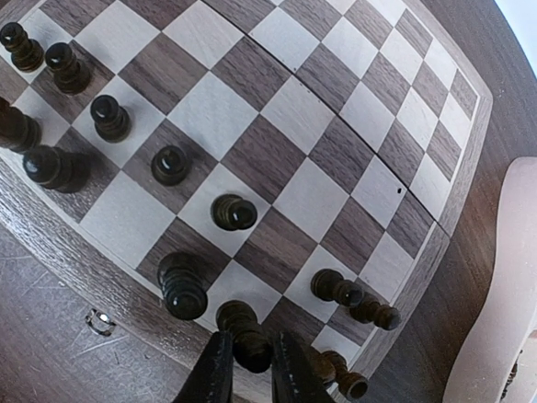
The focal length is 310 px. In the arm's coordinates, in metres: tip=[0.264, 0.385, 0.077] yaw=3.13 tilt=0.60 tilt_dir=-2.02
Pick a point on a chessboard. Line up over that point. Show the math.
Chessboard: at (319, 99)
Where the gripper would land: (252, 346)
Error right in the picture ~ 0.048 m
Error up in the picture ~ 0.101 m
Picture right, in the arm's axes = (cos(yaw), sin(yaw)) = (cos(3.13), sin(3.13)) = (-1.000, 0.012)
Picture up, in the arm's axes = (-sin(yaw), cos(yaw)) = (-0.012, -1.000)
Move = error right * picture right + error up * picture up = 0.048 * (-1.000, 0.012) + 0.101 * (-0.012, -1.000) = (-0.049, -0.100) m
New position = tip + move = (0.264, 0.385) + (-0.049, -0.100) = (0.215, 0.285) m
Length of the move = sqrt((-0.049)**2 + (-0.100)**2) = 0.111 m
Lined up already (within 0.02 m)? 0.111 >= 0.02, so no
